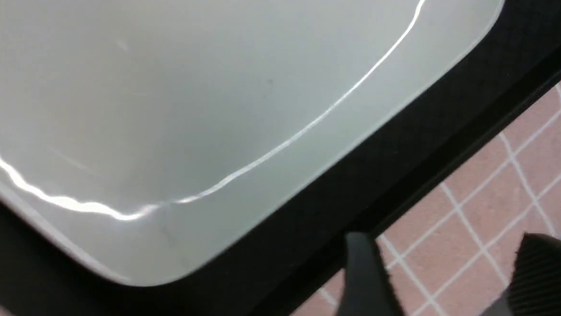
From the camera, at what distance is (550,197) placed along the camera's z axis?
28.2cm

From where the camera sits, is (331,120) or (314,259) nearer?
(331,120)

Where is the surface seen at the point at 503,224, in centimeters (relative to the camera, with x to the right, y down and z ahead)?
(14.3, 4.2, 27.6)

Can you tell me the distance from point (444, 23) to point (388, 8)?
0.089ft

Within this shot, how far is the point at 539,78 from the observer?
0.809 ft

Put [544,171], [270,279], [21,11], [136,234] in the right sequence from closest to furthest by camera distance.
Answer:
[21,11] → [136,234] → [270,279] → [544,171]

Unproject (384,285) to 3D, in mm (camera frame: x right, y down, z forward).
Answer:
(22, 27, 93)

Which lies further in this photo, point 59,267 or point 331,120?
point 331,120

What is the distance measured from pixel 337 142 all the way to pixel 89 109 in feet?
0.359

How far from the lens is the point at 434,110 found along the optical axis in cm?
23.7

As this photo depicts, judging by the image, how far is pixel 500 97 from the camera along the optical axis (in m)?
0.246

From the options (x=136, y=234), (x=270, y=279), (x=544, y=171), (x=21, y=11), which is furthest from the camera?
(x=544, y=171)

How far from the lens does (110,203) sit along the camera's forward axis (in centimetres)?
18.6

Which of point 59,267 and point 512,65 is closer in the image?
point 59,267

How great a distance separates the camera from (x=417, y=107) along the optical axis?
0.765 feet

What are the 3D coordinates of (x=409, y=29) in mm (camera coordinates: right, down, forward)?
(62, -61, 207)

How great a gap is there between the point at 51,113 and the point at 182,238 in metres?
0.074

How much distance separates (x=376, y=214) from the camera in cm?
23.9

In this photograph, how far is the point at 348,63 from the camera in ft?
0.679

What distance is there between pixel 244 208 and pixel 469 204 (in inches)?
5.82

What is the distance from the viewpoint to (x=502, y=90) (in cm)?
24.6

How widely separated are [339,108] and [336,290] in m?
0.110

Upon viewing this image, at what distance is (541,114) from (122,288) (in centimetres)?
25.6
